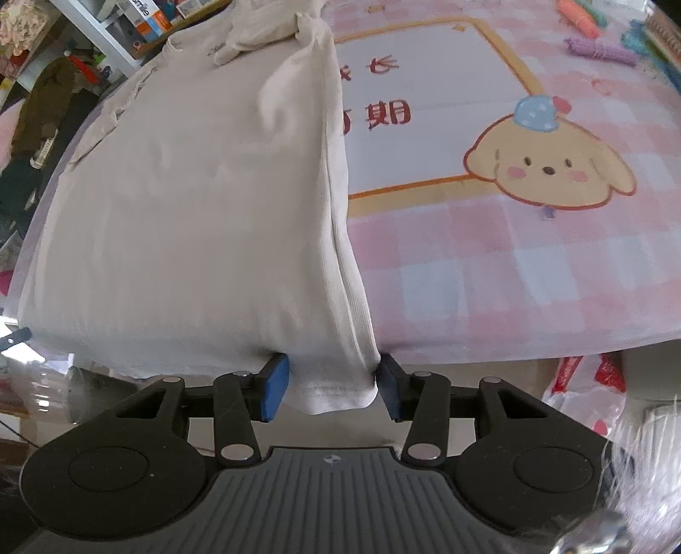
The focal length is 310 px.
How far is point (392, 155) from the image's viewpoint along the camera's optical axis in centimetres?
16.2

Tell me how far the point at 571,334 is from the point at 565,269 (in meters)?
0.028

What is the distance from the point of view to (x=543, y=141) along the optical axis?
0.437 feet

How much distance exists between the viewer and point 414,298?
0.132 m

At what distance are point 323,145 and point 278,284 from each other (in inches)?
3.35

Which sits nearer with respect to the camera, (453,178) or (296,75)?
(453,178)

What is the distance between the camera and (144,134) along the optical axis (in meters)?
0.298

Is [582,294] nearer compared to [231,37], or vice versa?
[582,294]

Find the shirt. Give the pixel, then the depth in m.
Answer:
[191,212], 0.202 m

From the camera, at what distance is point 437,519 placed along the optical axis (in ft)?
0.124

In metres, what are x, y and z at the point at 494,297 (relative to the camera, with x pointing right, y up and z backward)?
(0.069, -0.006, -0.120)

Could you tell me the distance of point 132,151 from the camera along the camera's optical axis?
11.56 inches

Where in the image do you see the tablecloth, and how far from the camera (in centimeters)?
(510,277), 11.9 centimeters

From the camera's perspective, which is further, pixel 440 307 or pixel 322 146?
pixel 322 146

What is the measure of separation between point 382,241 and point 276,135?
0.113m

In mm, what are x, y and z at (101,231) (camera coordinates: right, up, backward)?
(-227, 51, -252)

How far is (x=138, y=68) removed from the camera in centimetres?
51.4

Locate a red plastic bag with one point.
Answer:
(587, 375)

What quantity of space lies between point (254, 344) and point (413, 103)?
6.72 inches

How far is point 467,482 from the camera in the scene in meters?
0.045
